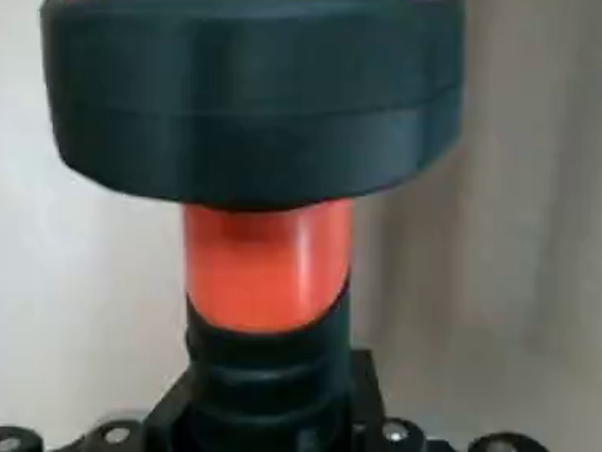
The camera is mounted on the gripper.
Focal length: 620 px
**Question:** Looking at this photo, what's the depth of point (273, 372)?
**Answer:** 10.9 cm

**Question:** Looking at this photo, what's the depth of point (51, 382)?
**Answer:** 37.2 cm

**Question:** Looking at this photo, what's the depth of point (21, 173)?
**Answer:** 32.8 cm

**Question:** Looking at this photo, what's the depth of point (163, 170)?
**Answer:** 8.2 cm

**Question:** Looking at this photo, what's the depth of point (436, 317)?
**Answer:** 37.9 cm

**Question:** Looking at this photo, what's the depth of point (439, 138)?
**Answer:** 8.9 cm

